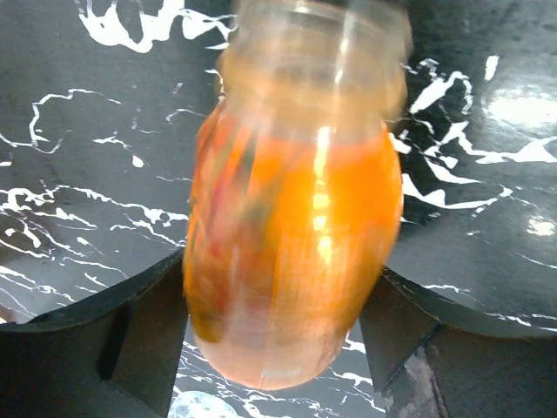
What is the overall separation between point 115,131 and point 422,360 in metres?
0.148

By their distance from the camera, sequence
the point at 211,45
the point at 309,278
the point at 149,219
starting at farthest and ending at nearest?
the point at 149,219 → the point at 211,45 → the point at 309,278

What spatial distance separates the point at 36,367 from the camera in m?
0.052

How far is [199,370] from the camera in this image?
27.3cm

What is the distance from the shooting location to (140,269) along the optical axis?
21.1 cm

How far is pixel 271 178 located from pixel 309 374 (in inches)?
2.68

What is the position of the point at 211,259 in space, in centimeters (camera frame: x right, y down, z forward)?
(-1.8, 1.3, 8.9)

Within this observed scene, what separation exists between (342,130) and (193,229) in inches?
1.87

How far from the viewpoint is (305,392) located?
24.1 centimetres

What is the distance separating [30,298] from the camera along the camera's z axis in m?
0.296

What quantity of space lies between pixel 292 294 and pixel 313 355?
0.028m

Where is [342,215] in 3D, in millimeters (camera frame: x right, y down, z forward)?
(16, 1, 86)

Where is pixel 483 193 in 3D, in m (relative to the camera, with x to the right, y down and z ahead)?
(0.071, -0.006, 0.117)

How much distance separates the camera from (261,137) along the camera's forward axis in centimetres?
8.1

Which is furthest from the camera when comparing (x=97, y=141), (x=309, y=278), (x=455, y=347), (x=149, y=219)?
(x=149, y=219)

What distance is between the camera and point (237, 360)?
0.103 m

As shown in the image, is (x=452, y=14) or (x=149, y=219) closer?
(x=452, y=14)

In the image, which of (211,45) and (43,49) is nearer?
(211,45)

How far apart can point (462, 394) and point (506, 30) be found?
9.0 cm

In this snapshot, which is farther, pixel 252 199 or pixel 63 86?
pixel 63 86

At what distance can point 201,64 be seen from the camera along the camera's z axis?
0.121 metres

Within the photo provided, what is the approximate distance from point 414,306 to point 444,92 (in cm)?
6.4

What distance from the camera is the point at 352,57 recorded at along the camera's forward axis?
0.087 metres
